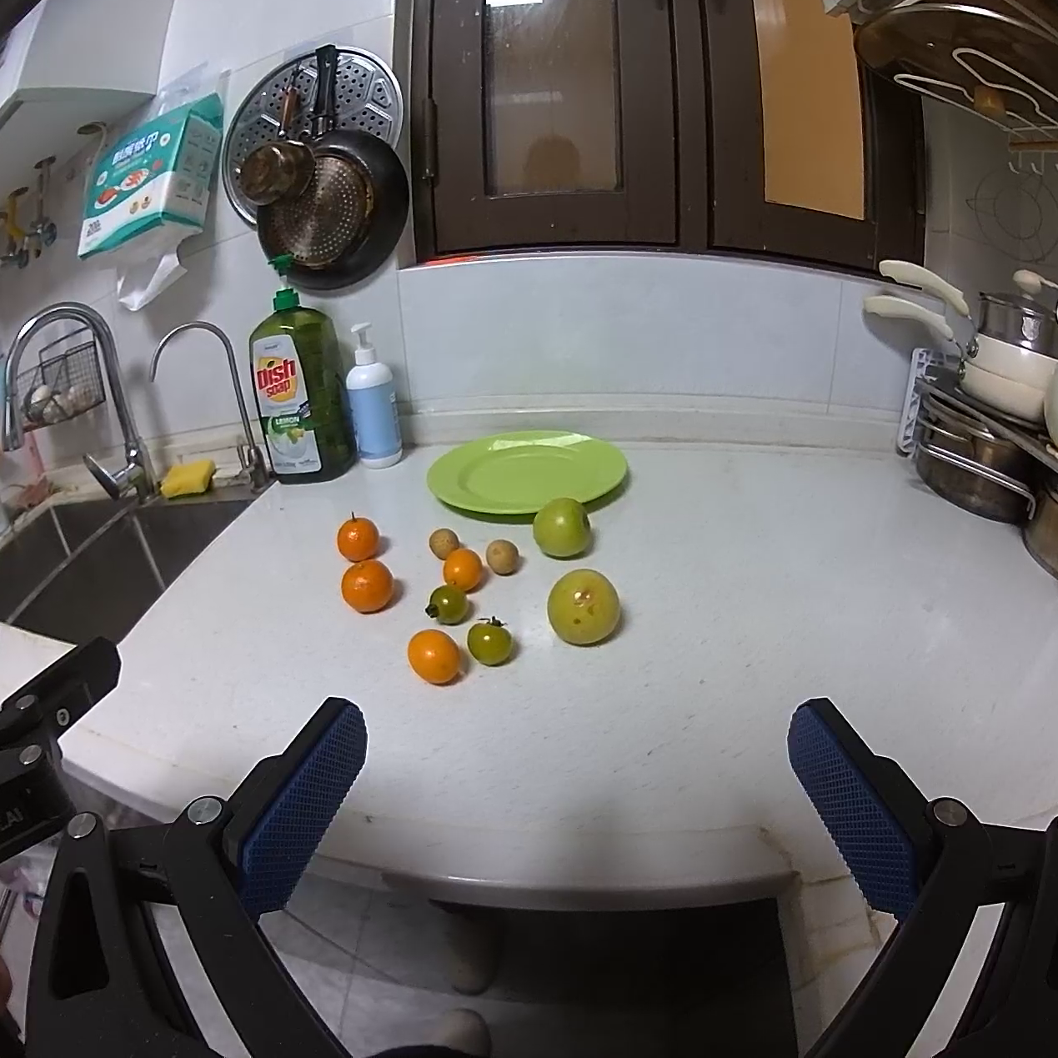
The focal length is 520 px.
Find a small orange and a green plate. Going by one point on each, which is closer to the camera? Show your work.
Small orange: at (368, 585), depth: about 36.5 cm
Green plate: at (508, 473), depth: about 58.7 cm
Depths: 36.5 < 58.7
Closer to the camera: small orange
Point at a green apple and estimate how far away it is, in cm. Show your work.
Position in the image: (563, 521)
Opposite edges: (561, 498), (561, 557)
Apparent size = 557 - 498 = 59 px
Physical size: about 4.9 cm
Depth = focal length * physical size / apparent size = 520 * 4.9 / 59 = 43.2 cm
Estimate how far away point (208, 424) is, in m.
0.680
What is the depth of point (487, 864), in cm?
21.2
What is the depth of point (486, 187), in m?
0.573
